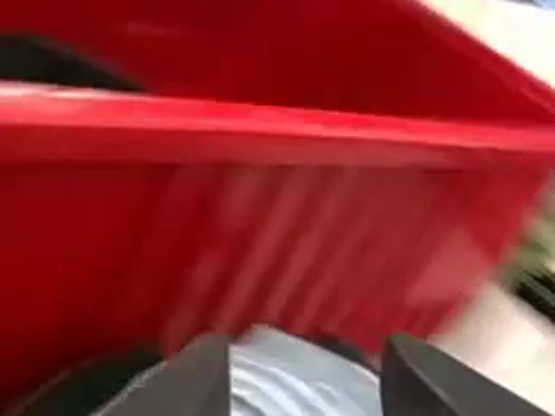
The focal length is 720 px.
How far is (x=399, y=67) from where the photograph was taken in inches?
23.77

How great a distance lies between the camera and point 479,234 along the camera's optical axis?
0.45 m

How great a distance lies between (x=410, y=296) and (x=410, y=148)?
149 millimetres

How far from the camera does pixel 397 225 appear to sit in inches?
15.06

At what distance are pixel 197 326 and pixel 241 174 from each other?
0.279 feet

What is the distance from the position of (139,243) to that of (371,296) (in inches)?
7.21

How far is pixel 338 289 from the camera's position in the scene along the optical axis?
0.39 m

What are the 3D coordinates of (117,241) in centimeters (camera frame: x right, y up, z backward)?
(-6.0, -1.3, -26.3)

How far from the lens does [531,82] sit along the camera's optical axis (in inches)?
20.85

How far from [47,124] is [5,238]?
0.161 feet

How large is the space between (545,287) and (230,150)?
60.1cm

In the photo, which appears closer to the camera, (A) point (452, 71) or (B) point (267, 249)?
(B) point (267, 249)

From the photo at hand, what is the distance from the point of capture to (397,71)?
1.986 feet

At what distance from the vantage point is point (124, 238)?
0.27 metres

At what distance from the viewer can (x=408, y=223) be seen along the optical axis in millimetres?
387

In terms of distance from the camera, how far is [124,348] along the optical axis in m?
0.30

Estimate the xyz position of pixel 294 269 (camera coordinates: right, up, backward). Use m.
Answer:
(0.007, -0.030, -0.345)

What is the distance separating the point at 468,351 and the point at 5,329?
0.45 metres

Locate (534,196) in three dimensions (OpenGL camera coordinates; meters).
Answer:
(0.161, 0.006, -0.460)
